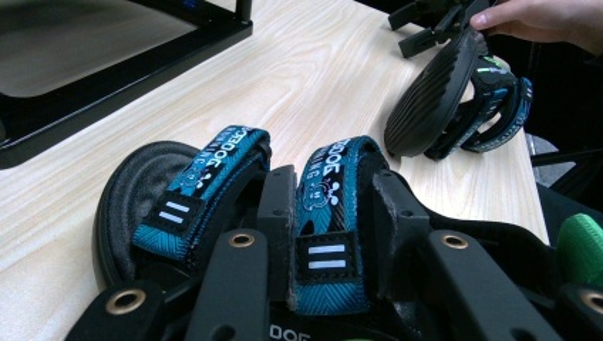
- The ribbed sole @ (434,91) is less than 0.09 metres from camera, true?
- No.
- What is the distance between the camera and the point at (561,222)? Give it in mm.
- 332 millimetres, roughly.
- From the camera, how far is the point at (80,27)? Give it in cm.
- It's roughly 27.5 centimetres from the lens.
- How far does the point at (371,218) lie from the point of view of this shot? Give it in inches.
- Close to 3.4 inches.
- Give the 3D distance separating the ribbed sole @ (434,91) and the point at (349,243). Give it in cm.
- They're about 16.9 centimetres apart.
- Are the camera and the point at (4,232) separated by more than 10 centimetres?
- Yes.
